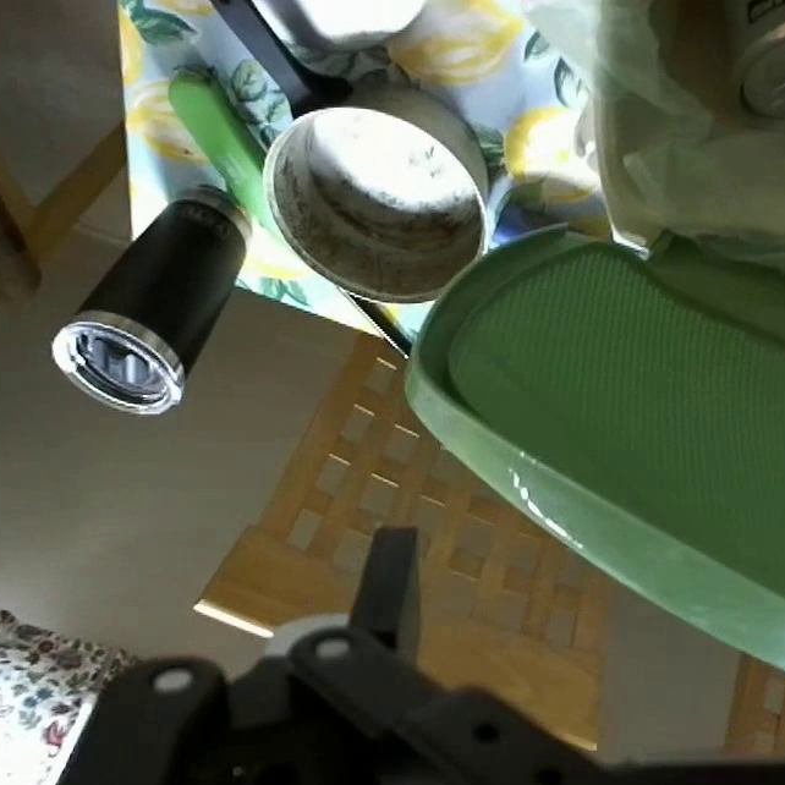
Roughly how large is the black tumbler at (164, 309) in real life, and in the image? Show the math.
True size ~ 18.7 cm
Edges: (94, 396), (242, 214)
Apparent size = sqrt((242 - 94)**2 + (396 - 214)**2) = 235 px
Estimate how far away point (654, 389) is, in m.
0.324
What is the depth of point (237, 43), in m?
0.617
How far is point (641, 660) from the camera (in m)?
1.509
